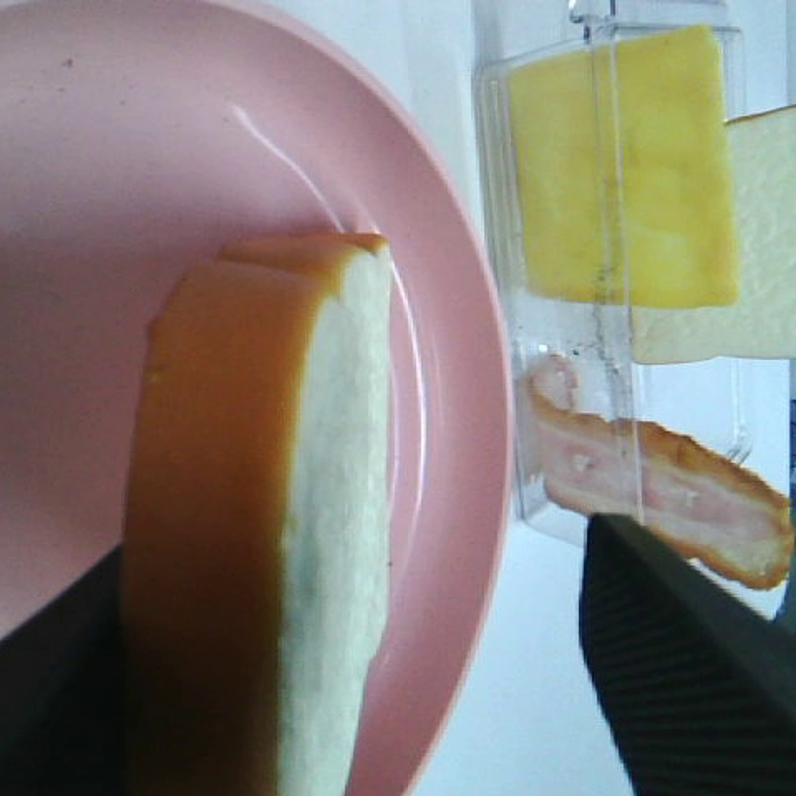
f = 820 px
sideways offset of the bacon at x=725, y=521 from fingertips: 4.3 inches right
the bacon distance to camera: 10.2 inches
